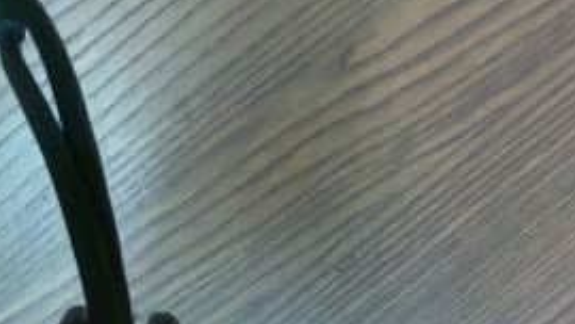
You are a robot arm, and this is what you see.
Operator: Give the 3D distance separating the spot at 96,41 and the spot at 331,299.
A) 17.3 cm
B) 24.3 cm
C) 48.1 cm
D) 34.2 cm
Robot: A)
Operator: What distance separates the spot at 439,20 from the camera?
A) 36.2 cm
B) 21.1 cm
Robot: A)
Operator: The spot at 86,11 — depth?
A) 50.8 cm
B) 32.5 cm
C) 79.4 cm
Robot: B)
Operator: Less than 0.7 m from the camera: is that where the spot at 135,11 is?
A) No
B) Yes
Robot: B)
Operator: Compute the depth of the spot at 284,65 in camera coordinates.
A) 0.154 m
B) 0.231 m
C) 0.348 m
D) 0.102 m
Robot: C)
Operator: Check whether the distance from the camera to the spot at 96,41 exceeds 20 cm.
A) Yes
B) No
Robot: A)
